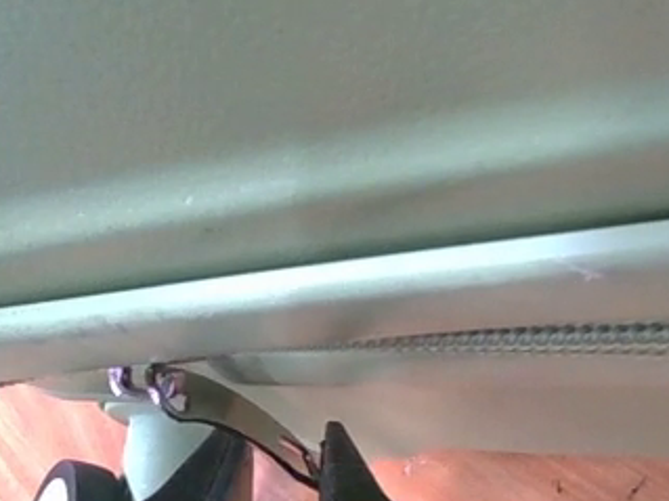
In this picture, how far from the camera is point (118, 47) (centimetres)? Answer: It's 7.0 cm away.
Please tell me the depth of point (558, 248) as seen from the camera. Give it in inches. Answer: Its depth is about 3.0 in.
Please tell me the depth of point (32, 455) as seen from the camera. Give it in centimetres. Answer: About 31.2 cm from the camera.
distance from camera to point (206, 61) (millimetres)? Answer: Maybe 70 mm.
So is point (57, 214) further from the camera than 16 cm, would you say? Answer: nope
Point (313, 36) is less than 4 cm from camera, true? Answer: nope
